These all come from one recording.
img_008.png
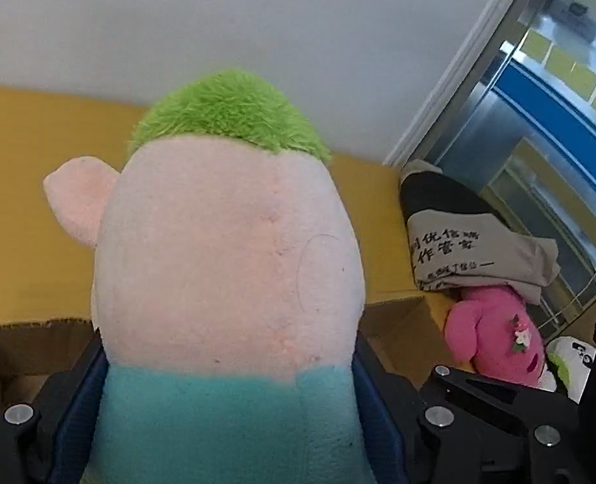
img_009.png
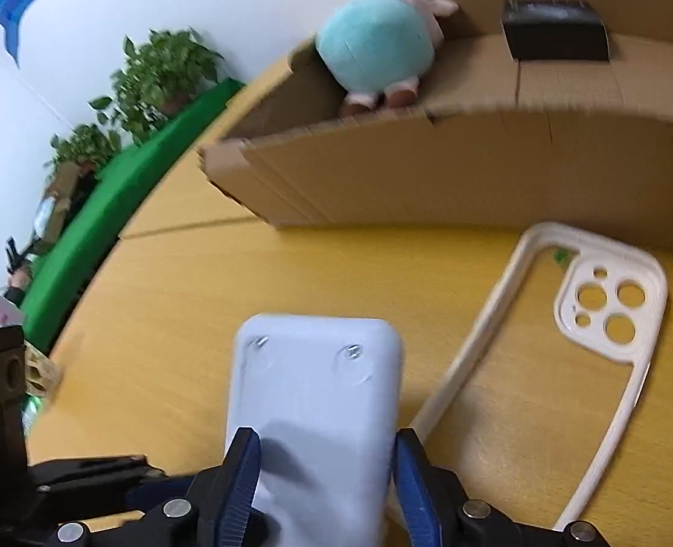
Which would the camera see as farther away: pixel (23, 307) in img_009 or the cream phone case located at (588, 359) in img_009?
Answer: Pixel (23, 307) in img_009.
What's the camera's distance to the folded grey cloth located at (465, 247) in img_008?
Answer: 69.3 cm.
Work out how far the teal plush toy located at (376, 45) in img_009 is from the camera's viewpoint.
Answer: 26.1 cm.
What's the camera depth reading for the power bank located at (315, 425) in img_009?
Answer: 10.7 cm.
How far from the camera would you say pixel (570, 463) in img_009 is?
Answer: 9.8 cm.
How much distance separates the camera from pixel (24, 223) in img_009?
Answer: 166.3 cm.
